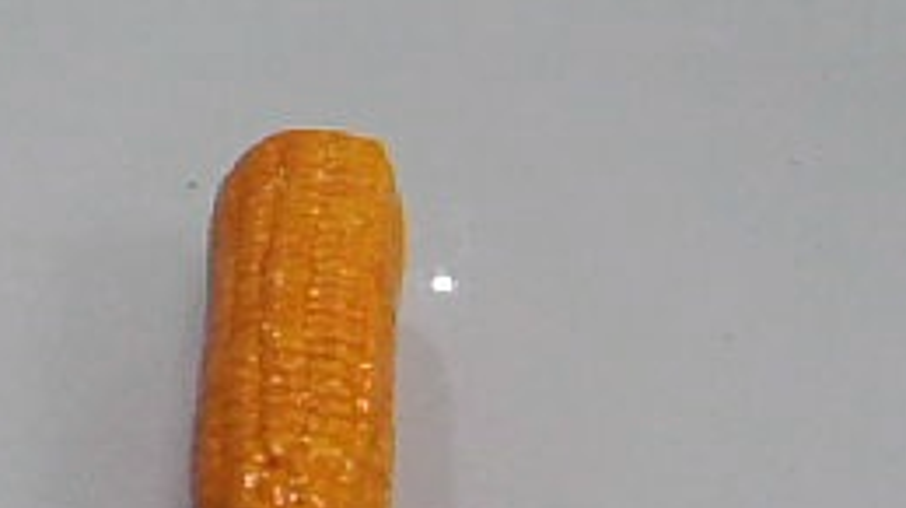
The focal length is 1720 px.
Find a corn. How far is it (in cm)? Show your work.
Pixel: (302, 348)
Opposite edges: (200, 373), (392, 383)
Span in pixels = √((392 - 200)² + (383 - 373)²) = 192 px
Actual span ≈ 3.7 cm
Distance = focal length × actual span / span in pixels = 1720 × 3.7 / 192 = 33.1 cm
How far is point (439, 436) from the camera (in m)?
0.372
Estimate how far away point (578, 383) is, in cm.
38.7
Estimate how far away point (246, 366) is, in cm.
32.8
